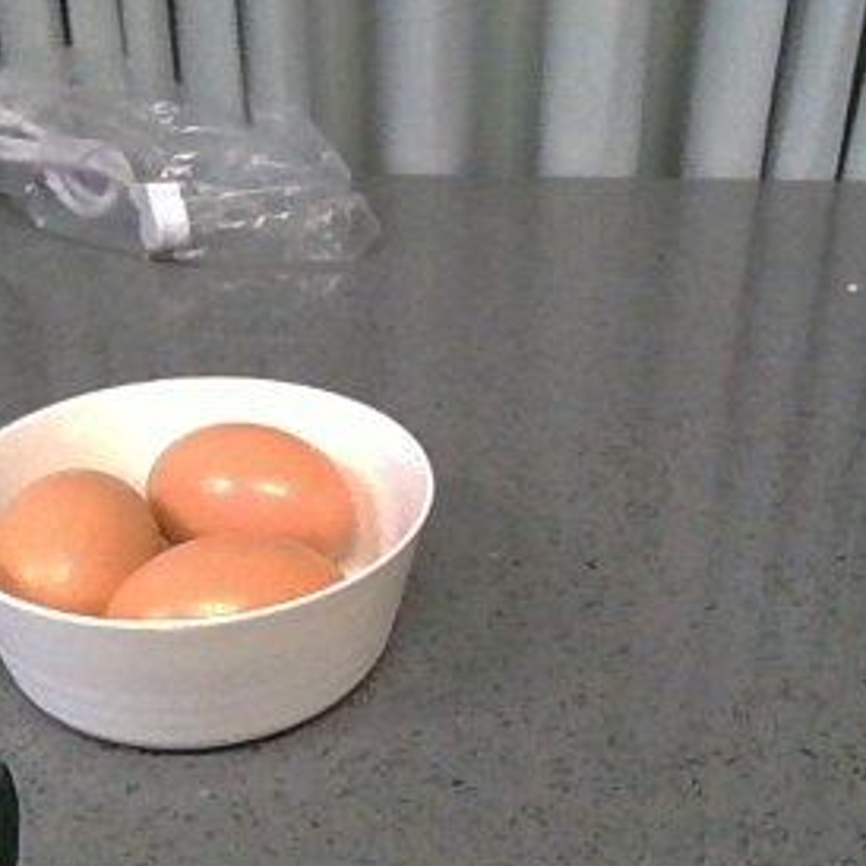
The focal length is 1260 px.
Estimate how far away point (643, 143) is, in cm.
73.2
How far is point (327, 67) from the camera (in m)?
0.705
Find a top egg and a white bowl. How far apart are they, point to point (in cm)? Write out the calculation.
Top egg: pixel (229, 478), depth: about 32.7 cm
White bowl: pixel (200, 684), depth: about 27.0 cm
Gap across the image: about 4.6 cm
Depth gap = 32.7 - 27.0 = 5.7 cm
Straight-line distance = sqrt(gap across the image^2 + depth gap^2) = sqrt(4.6^2 + 5.7^2) = 7.3 cm
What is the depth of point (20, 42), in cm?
68.1
